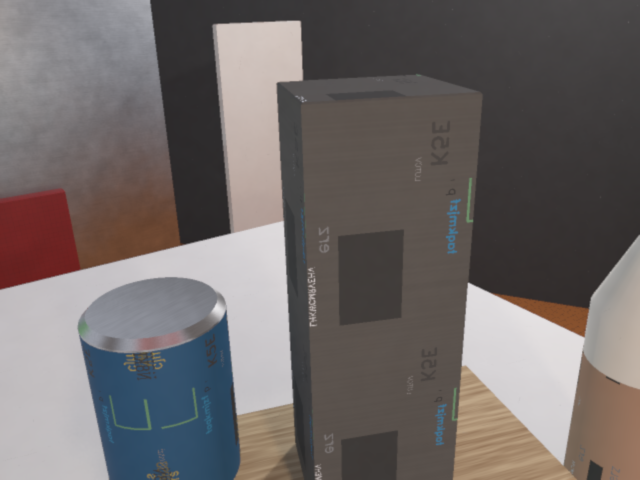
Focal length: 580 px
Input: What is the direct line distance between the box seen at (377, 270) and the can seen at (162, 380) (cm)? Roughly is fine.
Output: 12cm
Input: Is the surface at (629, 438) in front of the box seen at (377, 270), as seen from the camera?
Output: No
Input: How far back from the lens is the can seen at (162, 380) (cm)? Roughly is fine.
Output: 28cm
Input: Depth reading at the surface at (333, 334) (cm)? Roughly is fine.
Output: 26cm
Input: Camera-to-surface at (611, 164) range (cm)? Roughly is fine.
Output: 222cm
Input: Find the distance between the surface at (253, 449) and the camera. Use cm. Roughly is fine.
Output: 36cm
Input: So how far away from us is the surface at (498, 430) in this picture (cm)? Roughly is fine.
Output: 37cm
